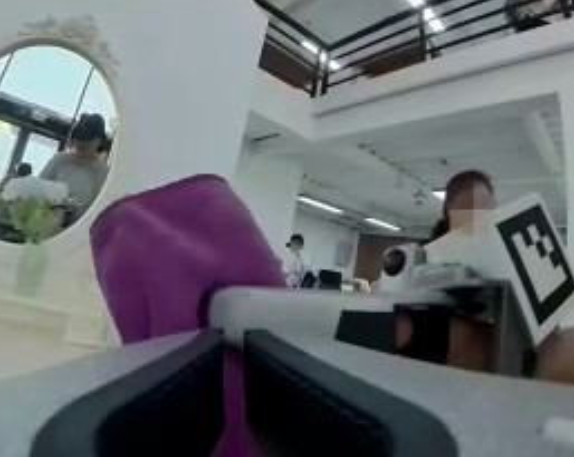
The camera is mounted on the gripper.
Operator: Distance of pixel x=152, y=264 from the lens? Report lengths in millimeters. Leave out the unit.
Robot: 132
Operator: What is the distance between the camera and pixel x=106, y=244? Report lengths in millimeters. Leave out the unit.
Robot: 140
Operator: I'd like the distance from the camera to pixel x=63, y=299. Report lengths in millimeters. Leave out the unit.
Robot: 760
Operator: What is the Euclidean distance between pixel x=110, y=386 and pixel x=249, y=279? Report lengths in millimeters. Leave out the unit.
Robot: 78
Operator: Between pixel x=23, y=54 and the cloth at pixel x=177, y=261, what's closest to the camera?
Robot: cloth at pixel x=177, y=261
